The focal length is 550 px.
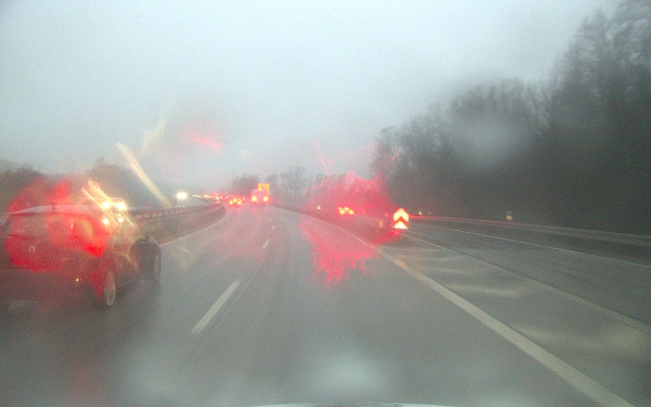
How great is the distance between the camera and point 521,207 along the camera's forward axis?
28941mm

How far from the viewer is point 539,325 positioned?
6.69 m

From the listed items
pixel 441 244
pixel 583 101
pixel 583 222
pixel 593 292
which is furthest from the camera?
pixel 583 101

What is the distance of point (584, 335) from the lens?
6.23 m

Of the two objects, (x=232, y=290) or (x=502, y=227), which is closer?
(x=232, y=290)

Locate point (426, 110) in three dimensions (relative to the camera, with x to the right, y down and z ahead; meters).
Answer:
(3.58, -3.20, 20.59)

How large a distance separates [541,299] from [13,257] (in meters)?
7.65

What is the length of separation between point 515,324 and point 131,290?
578 cm

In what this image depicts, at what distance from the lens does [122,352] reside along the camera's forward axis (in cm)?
546

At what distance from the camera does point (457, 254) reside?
2071cm

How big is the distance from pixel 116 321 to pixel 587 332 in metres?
5.65

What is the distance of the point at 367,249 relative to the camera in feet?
69.2

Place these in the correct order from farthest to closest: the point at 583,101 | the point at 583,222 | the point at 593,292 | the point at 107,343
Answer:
the point at 583,101 → the point at 583,222 → the point at 593,292 → the point at 107,343

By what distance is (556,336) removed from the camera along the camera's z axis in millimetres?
6233

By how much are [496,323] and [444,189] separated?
14.3m

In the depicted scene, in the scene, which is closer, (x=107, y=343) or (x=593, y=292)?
(x=107, y=343)

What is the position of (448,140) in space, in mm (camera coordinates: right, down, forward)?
(4481, -2177, 20829)

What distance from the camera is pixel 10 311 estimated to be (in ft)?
19.2

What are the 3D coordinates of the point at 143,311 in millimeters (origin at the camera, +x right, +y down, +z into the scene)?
(-2696, 1536, 7901)

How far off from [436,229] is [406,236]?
119cm

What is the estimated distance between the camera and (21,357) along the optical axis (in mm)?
5588

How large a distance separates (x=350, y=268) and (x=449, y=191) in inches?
187

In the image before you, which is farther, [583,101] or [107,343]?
[583,101]
